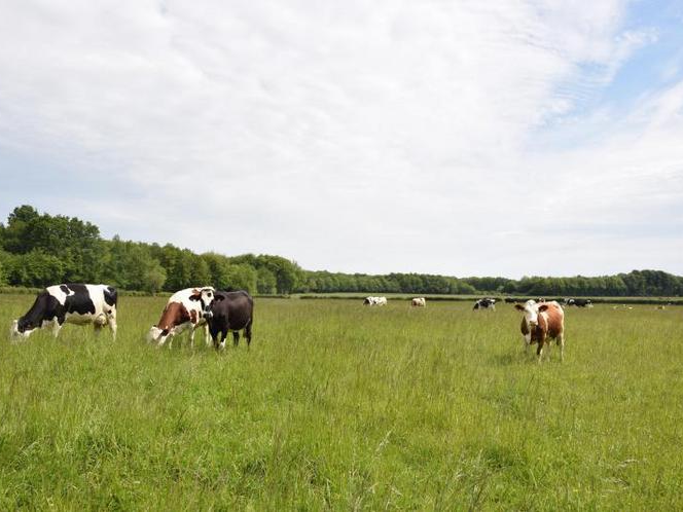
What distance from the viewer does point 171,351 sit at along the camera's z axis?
929 centimetres

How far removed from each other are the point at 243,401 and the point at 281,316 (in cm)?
1251

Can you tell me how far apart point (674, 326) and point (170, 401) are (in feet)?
78.6

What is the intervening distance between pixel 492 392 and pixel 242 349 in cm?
575

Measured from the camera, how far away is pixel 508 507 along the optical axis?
405 centimetres

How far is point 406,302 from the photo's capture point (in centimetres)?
4961

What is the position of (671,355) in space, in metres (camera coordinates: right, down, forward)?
(9.68, 2.92, 12.38)

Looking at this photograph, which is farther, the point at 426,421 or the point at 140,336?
the point at 140,336

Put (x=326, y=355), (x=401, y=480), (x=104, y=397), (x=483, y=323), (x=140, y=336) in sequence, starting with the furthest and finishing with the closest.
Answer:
(x=483, y=323)
(x=140, y=336)
(x=326, y=355)
(x=104, y=397)
(x=401, y=480)

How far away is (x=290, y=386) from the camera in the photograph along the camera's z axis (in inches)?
265

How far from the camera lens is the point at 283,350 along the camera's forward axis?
375 inches

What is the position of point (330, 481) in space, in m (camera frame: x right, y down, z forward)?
(-0.10, 2.14, 3.94)

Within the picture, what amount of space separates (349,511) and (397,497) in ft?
3.25

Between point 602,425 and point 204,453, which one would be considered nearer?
point 204,453

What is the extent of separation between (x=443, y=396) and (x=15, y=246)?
96168 millimetres

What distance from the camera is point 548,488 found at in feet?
14.3

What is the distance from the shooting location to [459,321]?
1867 centimetres

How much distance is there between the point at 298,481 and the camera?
3732mm

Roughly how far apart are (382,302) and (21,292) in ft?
113

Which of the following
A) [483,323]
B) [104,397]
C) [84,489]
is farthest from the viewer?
[483,323]

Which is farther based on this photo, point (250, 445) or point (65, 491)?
point (250, 445)

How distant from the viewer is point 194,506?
3037 millimetres

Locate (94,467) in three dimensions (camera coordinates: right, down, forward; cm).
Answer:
(-226, 193, 377)
